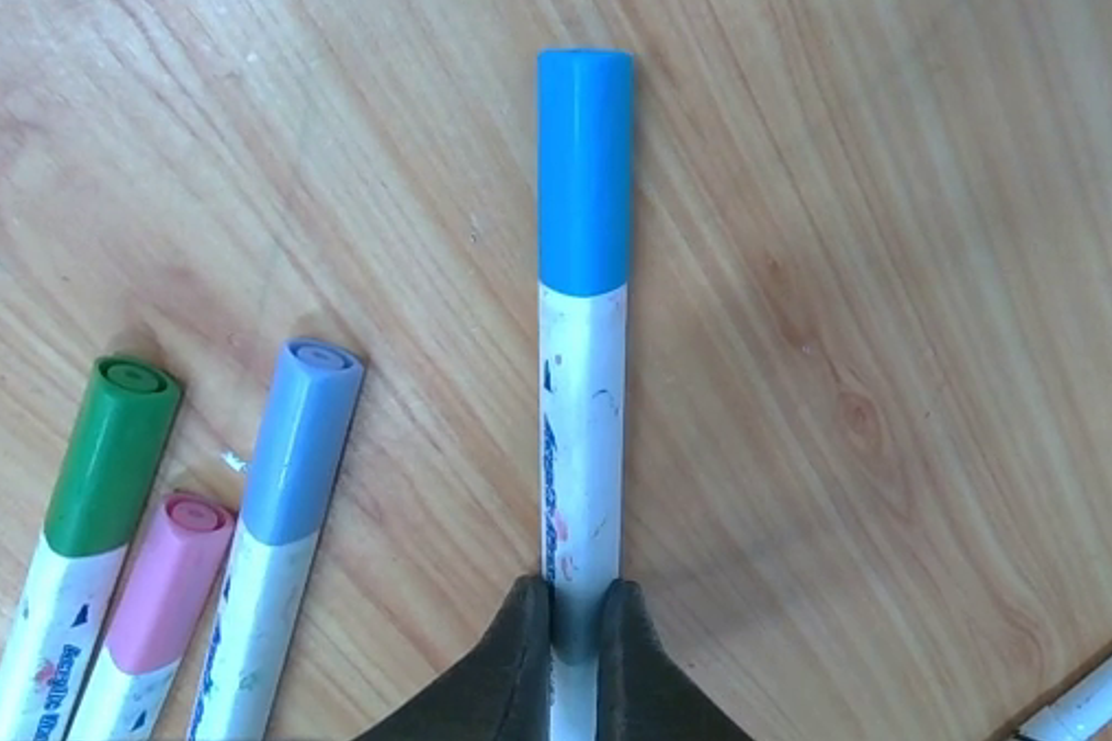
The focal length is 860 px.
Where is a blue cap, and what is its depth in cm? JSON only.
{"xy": [584, 84], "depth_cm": 10.5}
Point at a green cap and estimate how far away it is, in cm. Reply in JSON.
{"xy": [130, 397], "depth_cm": 12.3}
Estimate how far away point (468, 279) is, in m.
0.13
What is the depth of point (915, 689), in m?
0.17
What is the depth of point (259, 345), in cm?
12.9
